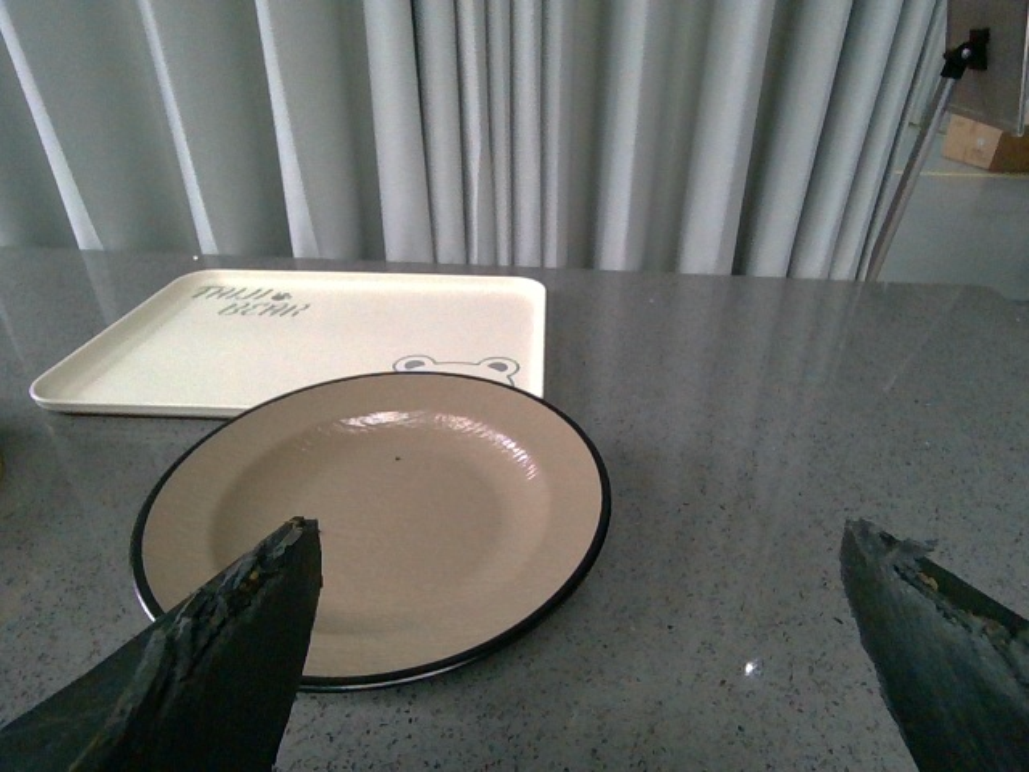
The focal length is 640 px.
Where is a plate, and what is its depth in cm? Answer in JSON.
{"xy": [455, 494], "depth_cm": 34.3}
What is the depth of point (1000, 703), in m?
0.069
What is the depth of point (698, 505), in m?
0.373
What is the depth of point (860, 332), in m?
0.592
